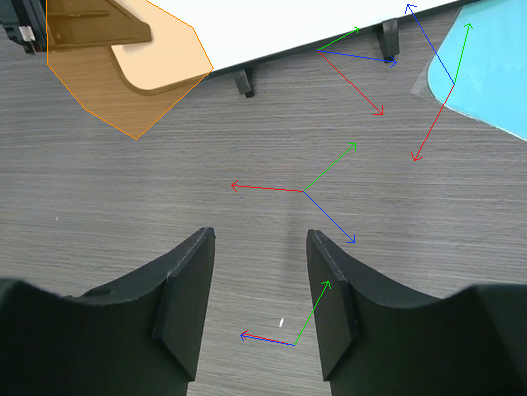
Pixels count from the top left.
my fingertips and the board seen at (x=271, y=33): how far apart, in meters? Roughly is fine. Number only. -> 0.23
